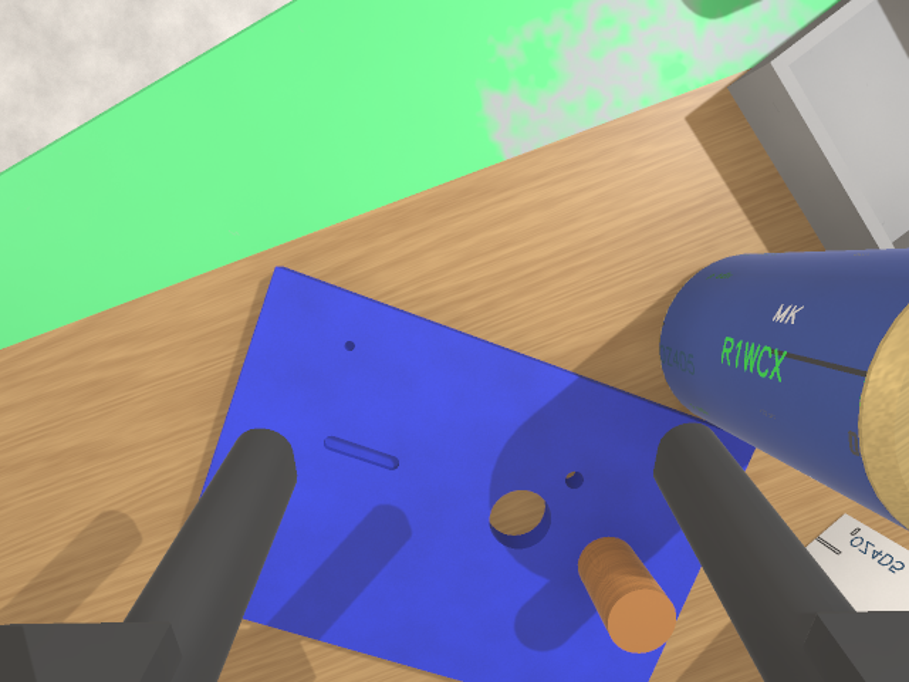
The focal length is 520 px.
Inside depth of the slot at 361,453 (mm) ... 3 mm
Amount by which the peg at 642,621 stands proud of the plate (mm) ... 36 mm
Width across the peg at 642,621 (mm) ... 26 mm
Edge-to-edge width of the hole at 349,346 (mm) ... 4 mm
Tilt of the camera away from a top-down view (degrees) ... 9 deg
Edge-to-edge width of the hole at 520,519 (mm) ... 27 mm
